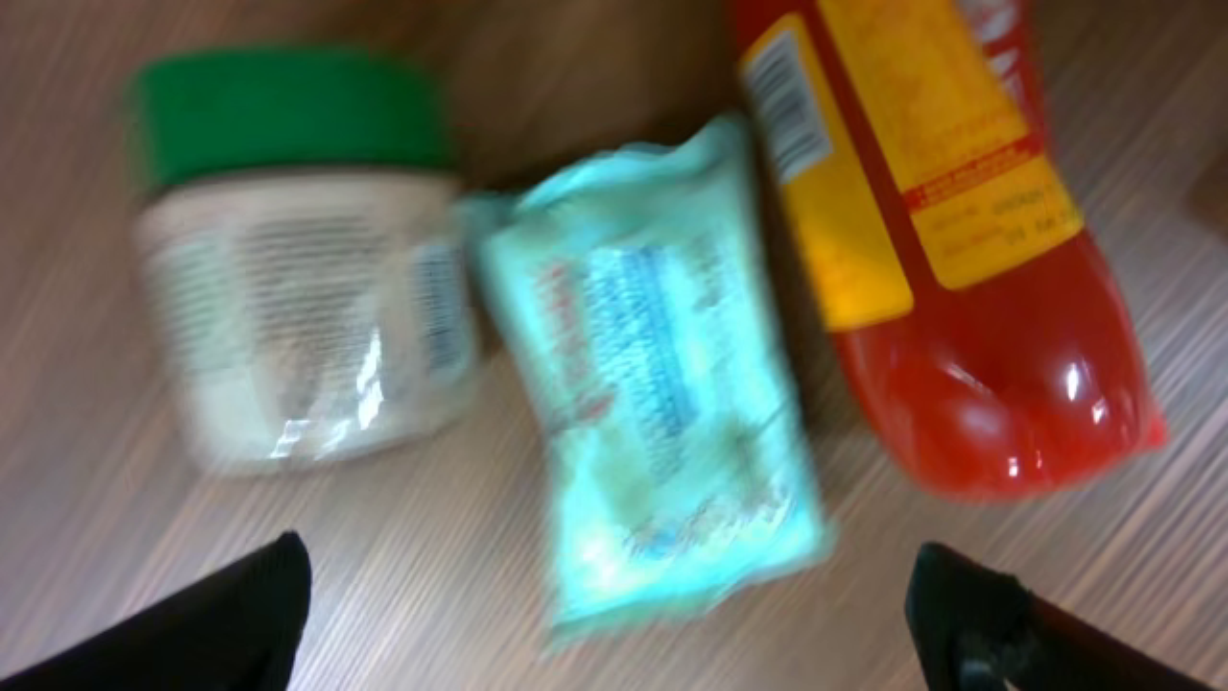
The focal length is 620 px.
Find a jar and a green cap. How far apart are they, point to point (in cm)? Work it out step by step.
Jar: pixel (300, 242), depth ≈ 12.2 cm
Green cap: pixel (244, 108), depth ≈ 12.2 cm
Offset across the image ≈ 2.9 cm
Depth offset = 12.2 - 12.2 = 0.0 cm
Straight-line distance = √(offset across the image² + depth offset²) = √(2.9² + 0.0²) = 2.9 cm
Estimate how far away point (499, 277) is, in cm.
16.0
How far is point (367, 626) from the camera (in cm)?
20.5
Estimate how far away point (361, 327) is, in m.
0.128
